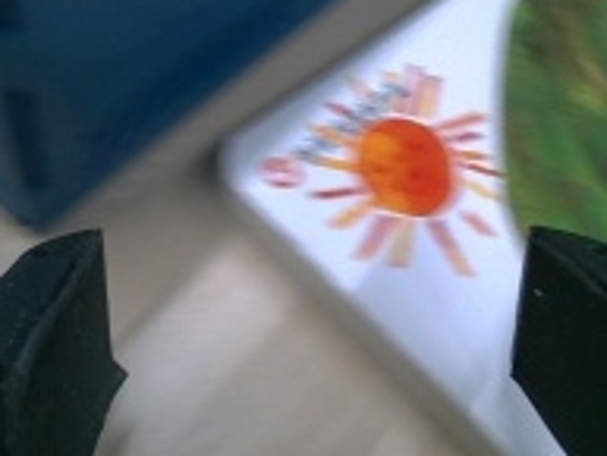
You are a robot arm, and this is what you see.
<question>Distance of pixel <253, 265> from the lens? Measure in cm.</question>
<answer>13.4</answer>
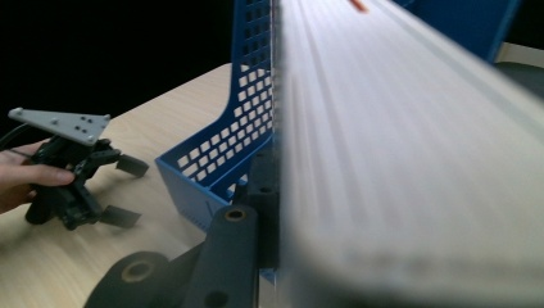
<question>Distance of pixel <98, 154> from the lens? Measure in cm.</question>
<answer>36.9</answer>
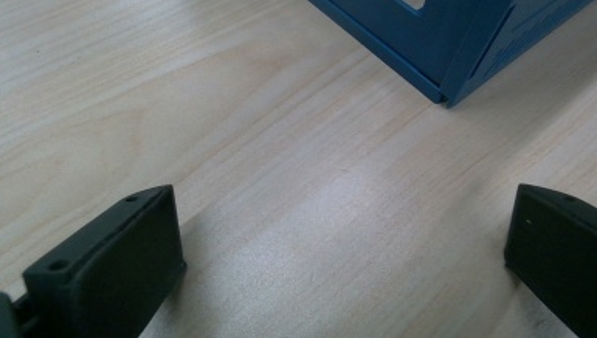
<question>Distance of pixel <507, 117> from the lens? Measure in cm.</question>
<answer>11.9</answer>
